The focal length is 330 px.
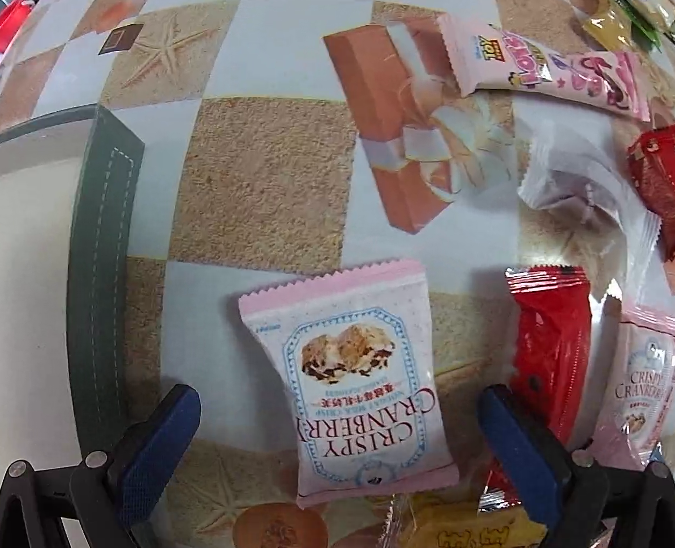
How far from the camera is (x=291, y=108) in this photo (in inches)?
4.32

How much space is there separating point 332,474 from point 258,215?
0.299ft

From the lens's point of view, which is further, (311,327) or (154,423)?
(311,327)

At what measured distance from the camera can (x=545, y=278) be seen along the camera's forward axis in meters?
0.096

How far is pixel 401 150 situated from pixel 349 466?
11.0 centimetres

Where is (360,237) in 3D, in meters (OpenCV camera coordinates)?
(0.007, -0.012, 0.107)

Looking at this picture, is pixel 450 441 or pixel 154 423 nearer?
pixel 154 423

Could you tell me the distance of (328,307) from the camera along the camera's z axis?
0.339 ft

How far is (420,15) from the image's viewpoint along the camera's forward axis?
113 mm

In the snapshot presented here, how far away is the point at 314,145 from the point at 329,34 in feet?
0.183

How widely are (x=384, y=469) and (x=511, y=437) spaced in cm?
4.4

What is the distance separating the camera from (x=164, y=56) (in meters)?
0.111

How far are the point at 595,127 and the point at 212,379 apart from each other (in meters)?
0.199

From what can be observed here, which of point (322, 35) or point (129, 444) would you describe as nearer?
point (129, 444)

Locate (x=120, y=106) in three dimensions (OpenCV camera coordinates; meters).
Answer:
(-0.096, -0.076, 0.110)

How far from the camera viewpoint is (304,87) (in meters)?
0.110

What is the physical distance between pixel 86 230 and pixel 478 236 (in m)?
0.129

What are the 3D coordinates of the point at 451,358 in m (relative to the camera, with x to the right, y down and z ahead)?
(0.039, 0.028, 0.106)

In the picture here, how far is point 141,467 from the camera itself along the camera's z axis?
62 mm

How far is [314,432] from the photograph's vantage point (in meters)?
0.099

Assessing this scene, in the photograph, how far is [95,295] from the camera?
8.6 cm
